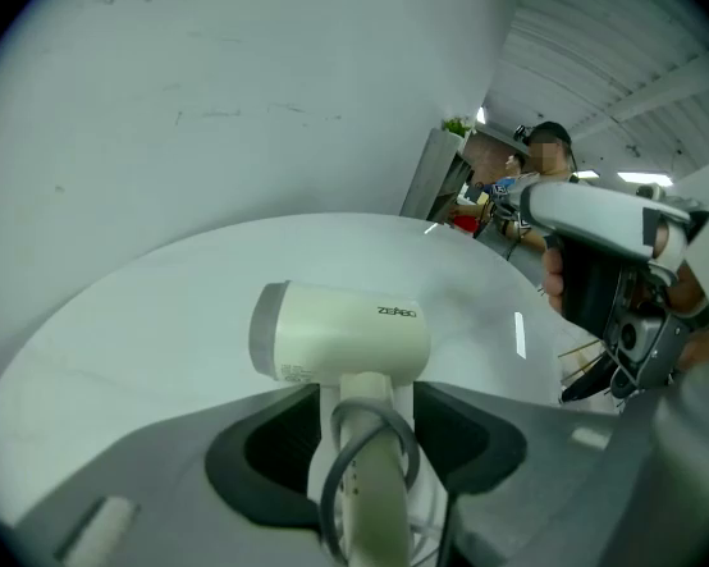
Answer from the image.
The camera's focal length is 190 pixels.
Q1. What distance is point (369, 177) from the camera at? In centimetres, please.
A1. 51.8 cm

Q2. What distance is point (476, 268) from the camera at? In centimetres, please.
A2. 38.3 cm

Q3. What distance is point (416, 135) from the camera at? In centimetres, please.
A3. 57.8 cm

